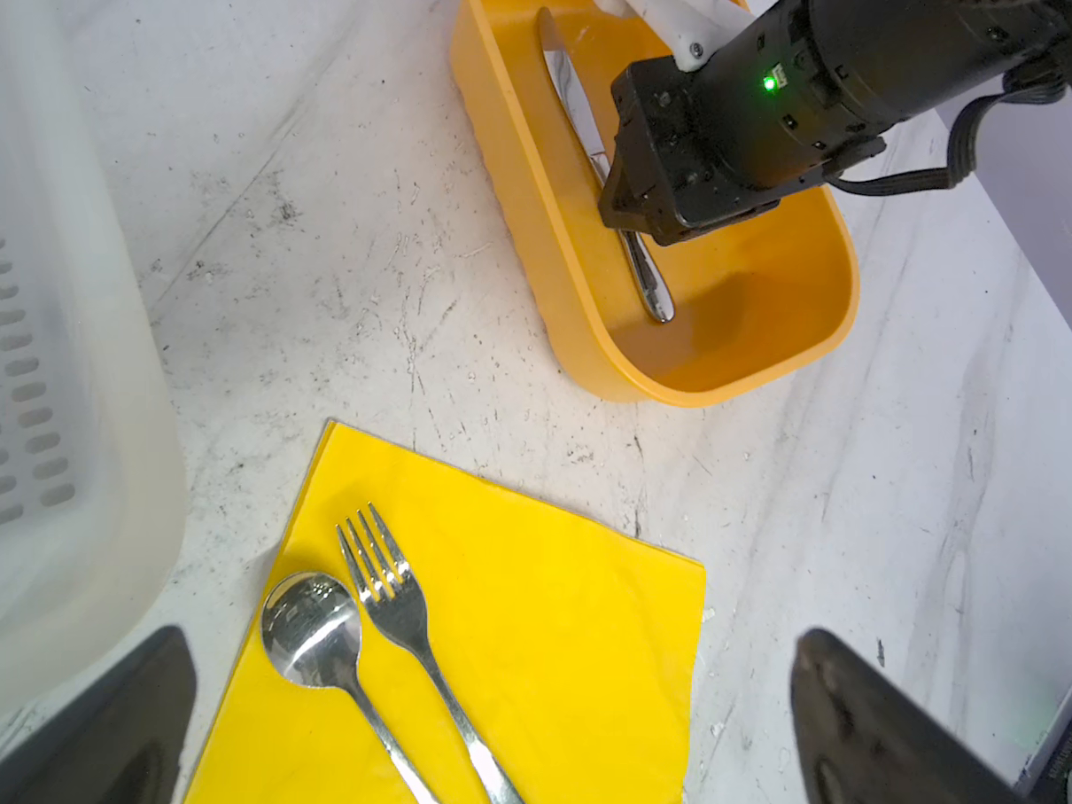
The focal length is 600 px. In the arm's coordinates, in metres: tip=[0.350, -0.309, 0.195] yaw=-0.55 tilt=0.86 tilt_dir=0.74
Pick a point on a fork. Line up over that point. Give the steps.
Fork: at (393, 599)
Where the gripper would land: (366, 600)
Gap right in the picture ~ 0.011 m
Gap up in the picture ~ 0.000 m
Picture right, in the arm's axes = (cos(yaw), sin(yaw)) = (cos(-0.55), sin(-0.55)) = (0.853, -0.523)
Picture up, in the arm's axes = (-sin(yaw), cos(yaw)) = (0.523, 0.853)
Move = gap right * picture right + gap up * picture up = 0.011 * (0.853, -0.523) + 0.000 * (0.523, 0.853) = (0.009, -0.006) m
Target = tip + move = (0.350, -0.309) + (0.009, -0.006) = (0.359, -0.315) m
Distance to move = sqrt(0.009**2 + (-0.006)**2) = 0.011 m
Lined up to begin with (within 0.02 m)? 0.011 < 0.02, so yes
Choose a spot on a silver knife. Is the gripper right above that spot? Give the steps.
Silver knife: at (653, 289)
Where the gripper would land: (366, 600)
Gap right in the picture ~ 0.145 m
Gap up in the picture ~ 0.145 m
Picture right, in the arm's axes = (cos(yaw), sin(yaw)) = (cos(-0.55), sin(-0.55)) = (0.853, -0.523)
Picture up, in the arm's axes = (-sin(yaw), cos(yaw)) = (0.523, 0.853)
Move = gap right * picture right + gap up * picture up = 0.145 * (0.853, -0.523) + 0.145 * (0.523, 0.853) = (0.200, 0.048) m
Target = tip + move = (0.350, -0.309) + (0.200, 0.048) = (0.550, -0.261) m
Distance to move = sqrt(0.200**2 + 0.048**2) = 0.206 m
Lined up (within 0.02 m)? 0.206 >= 0.02, so no
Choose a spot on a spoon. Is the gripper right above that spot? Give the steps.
Spoon: at (311, 617)
Where the gripper would land: (366, 600)
Gap right in the picture ~ -0.023 m
Gap up in the picture ~ -0.003 m
Picture right, in the arm's axes = (cos(yaw), sin(yaw)) = (cos(-0.55), sin(-0.55)) = (0.853, -0.523)
Picture up, in the arm's axes = (-sin(yaw), cos(yaw)) = (0.523, 0.853)
Move = gap right * picture right + gap up * picture up = -0.023 * (0.853, -0.523) + (-0.003) * (0.523, 0.853) = (-0.021, 0.009) m
Target = tip + move = (0.350, -0.309) + (-0.021, 0.009) = (0.329, -0.300) m
Distance to move = sqrt((-0.021)**2 + 0.009**2) = 0.023 m
Lined up (within 0.02 m)? 0.023 >= 0.02, so no
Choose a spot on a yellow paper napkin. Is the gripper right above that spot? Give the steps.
Yellow paper napkin: at (564, 610)
Where the gripper would land: (366, 600)
Gap right in the picture ~ 0.089 m
Gap up in the picture ~ -0.006 m
Picture right, in the arm's axes = (cos(yaw), sin(yaw)) = (cos(-0.55), sin(-0.55)) = (0.853, -0.523)
Picture up, in the arm's axes = (-sin(yaw), cos(yaw)) = (0.523, 0.853)
Move = gap right * picture right + gap up * picture up = 0.089 * (0.853, -0.523) + (-0.006) * (0.523, 0.853) = (0.073, -0.052) m
Target = tip + move = (0.350, -0.309) + (0.073, -0.052) = (0.423, -0.361) m
Distance to move = sqrt(0.073**2 + (-0.052)**2) = 0.090 m
Lined up (within 0.02 m)? 0.090 >= 0.02, so no
